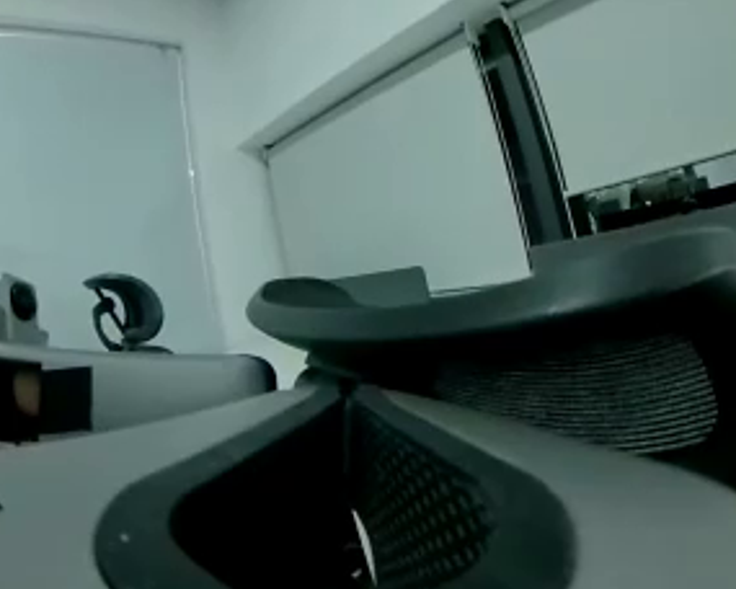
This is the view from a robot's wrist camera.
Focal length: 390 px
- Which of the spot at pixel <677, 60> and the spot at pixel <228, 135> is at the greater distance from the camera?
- the spot at pixel <228, 135>
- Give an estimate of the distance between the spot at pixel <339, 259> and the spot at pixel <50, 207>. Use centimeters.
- 125 cm
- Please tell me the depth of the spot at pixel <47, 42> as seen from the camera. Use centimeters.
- 121 cm
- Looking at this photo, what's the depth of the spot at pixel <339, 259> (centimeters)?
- 171 cm
